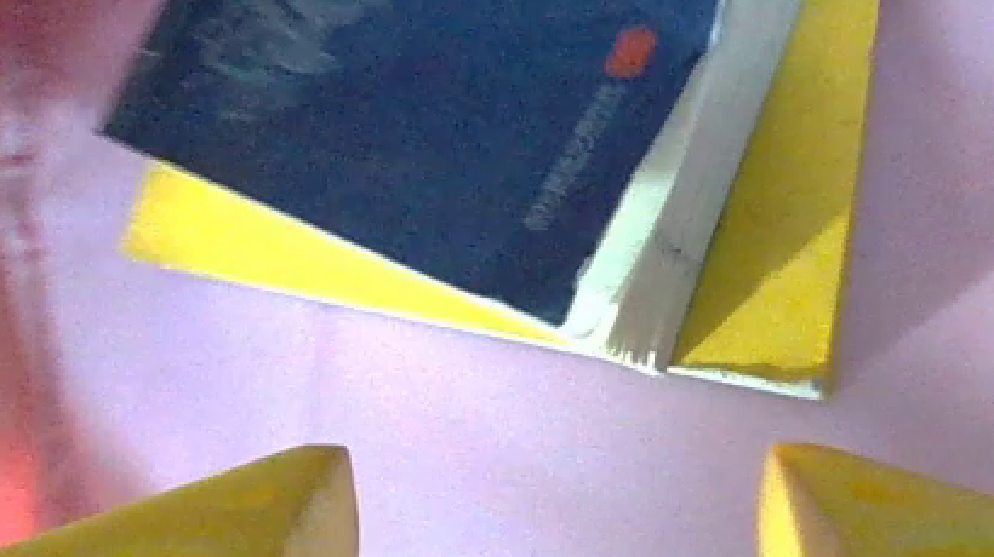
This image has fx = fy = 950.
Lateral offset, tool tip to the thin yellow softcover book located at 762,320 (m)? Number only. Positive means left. -0.037
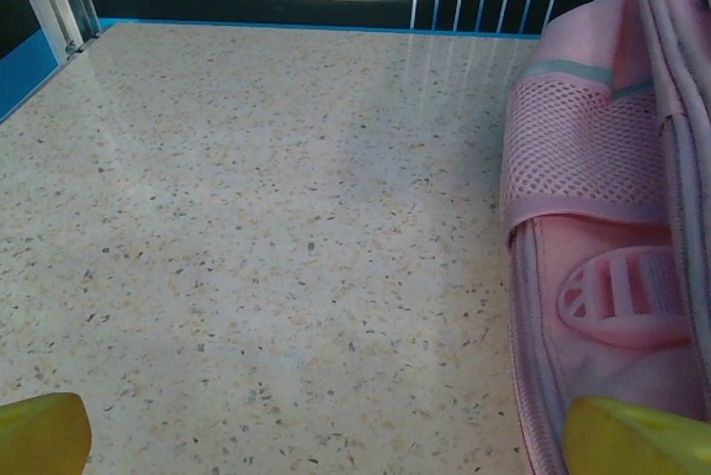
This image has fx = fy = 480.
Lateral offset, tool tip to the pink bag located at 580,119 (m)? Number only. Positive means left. -0.106
